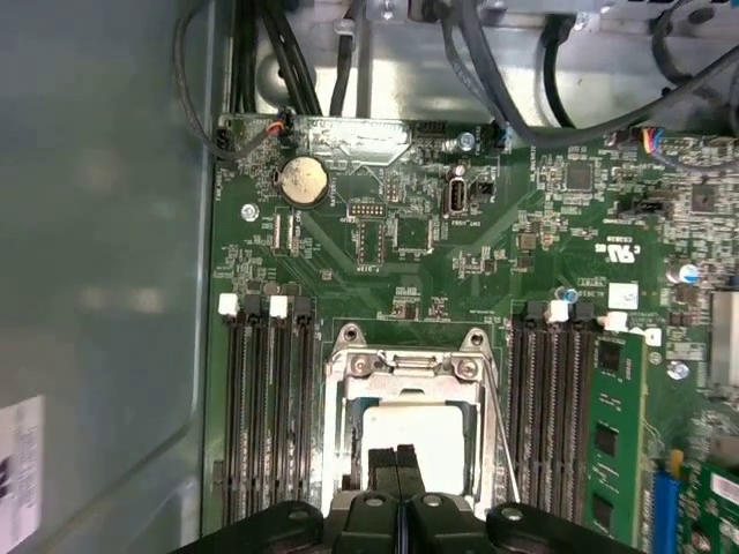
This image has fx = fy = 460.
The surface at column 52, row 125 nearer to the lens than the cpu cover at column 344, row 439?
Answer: Yes
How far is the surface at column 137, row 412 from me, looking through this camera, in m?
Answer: Around 0.145 meters.
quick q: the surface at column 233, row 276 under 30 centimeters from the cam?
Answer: Yes
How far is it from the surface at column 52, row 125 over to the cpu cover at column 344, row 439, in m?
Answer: 0.155 meters or so.
